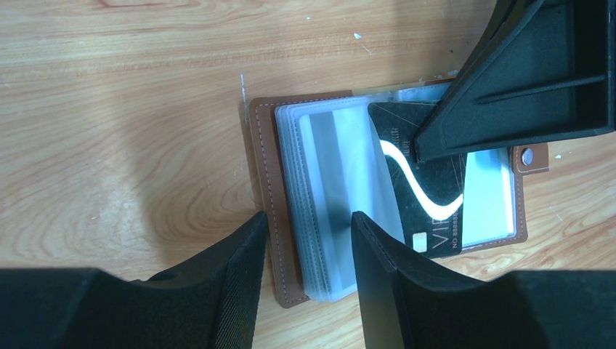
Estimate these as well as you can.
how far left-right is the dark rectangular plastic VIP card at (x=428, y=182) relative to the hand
About 6.2 centimeters right, I think.
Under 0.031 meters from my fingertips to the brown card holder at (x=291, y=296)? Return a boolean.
false
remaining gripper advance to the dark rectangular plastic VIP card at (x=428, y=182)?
Approximately 2.4 centimeters.
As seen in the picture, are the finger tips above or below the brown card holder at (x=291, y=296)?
The finger tips appear above the brown card holder at (x=291, y=296) in the picture.
